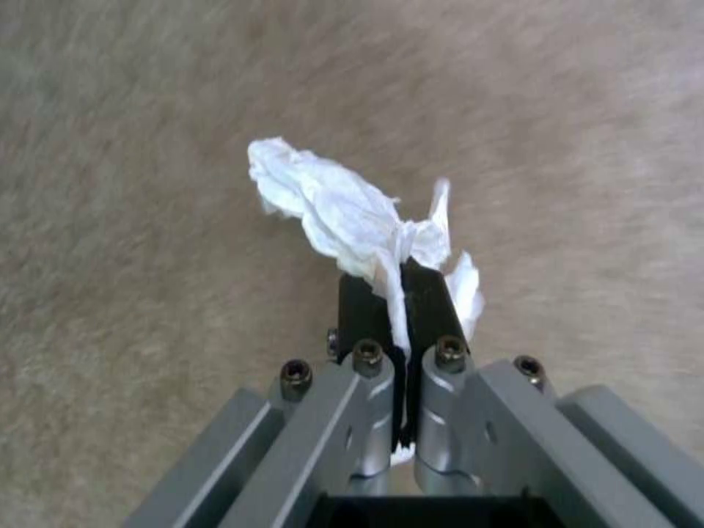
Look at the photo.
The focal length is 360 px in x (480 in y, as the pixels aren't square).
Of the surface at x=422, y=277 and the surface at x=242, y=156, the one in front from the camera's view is the surface at x=422, y=277.
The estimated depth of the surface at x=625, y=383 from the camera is 5.7 inches.
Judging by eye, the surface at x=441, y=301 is 4.6 inches from the camera.
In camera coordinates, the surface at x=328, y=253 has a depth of 5.2 inches.
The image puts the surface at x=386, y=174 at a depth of 6.4 inches.
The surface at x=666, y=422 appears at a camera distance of 5.7 inches.
